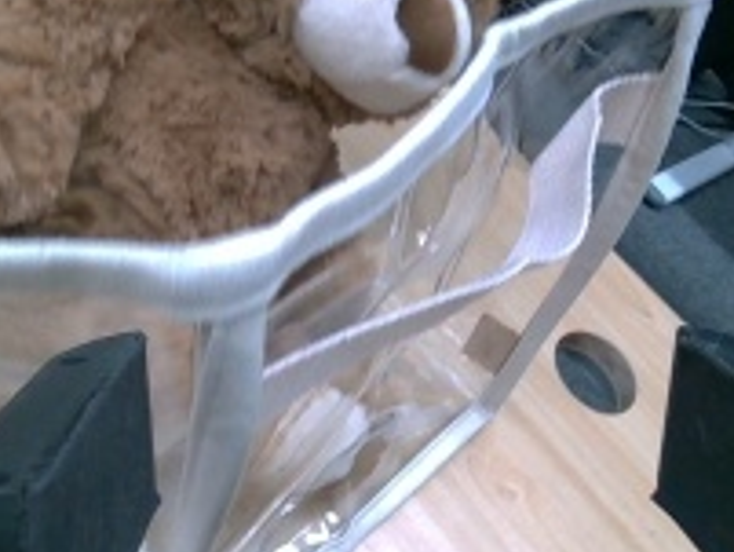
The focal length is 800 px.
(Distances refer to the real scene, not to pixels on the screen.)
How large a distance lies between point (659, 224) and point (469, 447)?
4.709ft

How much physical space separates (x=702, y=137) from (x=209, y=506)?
197.1 centimetres

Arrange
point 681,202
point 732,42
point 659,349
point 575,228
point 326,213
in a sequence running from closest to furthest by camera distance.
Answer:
point 326,213
point 575,228
point 659,349
point 681,202
point 732,42

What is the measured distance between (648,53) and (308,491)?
0.194m

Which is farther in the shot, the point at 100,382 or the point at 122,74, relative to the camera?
the point at 122,74

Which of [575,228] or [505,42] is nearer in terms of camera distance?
[505,42]

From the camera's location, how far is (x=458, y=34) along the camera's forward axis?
0.815ft

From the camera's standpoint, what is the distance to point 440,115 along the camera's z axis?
5.48 inches

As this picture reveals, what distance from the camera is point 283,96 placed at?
25.4 cm

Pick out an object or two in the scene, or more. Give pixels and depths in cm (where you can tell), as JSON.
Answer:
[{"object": "bag", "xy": [374, 363]}, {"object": "teddy bear", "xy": [122, 89], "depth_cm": 23.1}]

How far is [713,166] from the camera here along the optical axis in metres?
1.822

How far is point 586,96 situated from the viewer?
229mm

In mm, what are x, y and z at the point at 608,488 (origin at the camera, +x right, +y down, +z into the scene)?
(115, 101, 376)

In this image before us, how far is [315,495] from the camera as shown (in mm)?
313

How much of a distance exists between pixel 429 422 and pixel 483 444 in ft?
0.101

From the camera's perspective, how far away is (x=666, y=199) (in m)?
1.715

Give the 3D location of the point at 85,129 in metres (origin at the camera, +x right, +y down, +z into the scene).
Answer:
(-0.079, -0.041, 0.223)

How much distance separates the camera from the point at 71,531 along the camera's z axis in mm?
72
